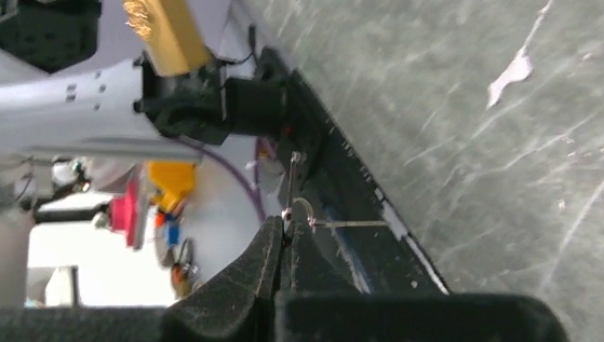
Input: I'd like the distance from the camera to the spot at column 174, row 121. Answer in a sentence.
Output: The picture puts the spot at column 174, row 121 at a depth of 431 millimeters.
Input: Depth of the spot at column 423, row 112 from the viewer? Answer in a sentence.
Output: Looking through the camera, the spot at column 423, row 112 is about 321 millimeters away.
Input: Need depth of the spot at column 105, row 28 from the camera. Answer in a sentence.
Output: The camera is separated from the spot at column 105, row 28 by 675 millimeters.
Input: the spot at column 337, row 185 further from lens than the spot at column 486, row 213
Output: yes
